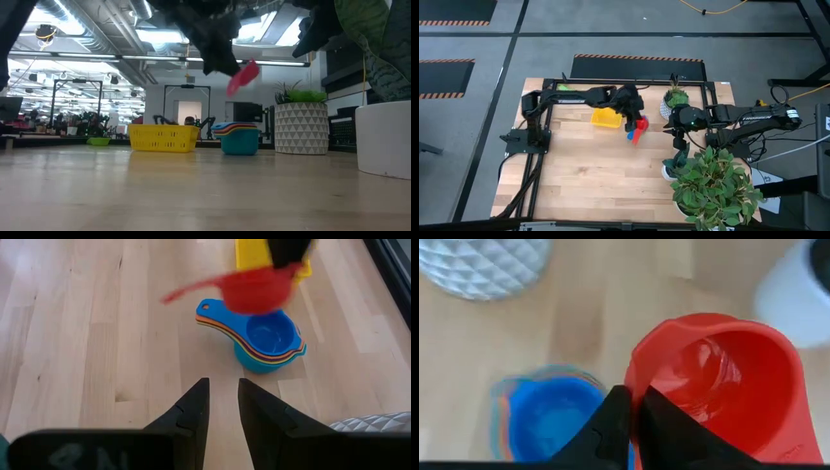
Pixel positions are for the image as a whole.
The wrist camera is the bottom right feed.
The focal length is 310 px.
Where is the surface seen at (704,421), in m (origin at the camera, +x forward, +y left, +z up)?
(0.138, -0.034, -0.028)

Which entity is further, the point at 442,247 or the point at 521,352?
the point at 521,352

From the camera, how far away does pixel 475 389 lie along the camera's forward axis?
0.262 metres

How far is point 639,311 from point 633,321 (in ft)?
0.039

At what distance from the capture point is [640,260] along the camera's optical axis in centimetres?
33.9

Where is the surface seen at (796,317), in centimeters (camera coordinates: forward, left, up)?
(29.1, -15.3, 3.4)

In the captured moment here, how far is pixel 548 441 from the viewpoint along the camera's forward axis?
22.3cm

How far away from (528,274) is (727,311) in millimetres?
204

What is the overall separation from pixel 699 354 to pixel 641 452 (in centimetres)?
5.5

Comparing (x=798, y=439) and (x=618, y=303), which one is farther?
(x=618, y=303)

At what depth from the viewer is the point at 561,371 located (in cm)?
28.3

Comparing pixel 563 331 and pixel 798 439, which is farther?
pixel 563 331

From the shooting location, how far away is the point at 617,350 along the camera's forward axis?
0.984 feet

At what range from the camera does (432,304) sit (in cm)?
27.7

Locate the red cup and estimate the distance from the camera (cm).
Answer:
[724,391], 13.9 cm

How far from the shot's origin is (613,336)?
303 millimetres

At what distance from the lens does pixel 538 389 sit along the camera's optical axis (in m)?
0.214

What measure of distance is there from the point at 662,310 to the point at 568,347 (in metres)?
0.103
